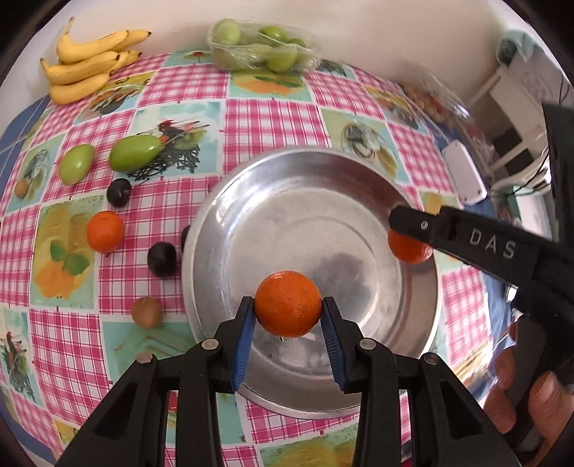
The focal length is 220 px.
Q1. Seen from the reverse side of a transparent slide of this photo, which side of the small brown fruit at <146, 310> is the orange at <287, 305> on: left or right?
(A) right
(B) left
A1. B

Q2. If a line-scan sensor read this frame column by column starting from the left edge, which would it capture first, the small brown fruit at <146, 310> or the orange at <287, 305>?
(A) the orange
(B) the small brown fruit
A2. B

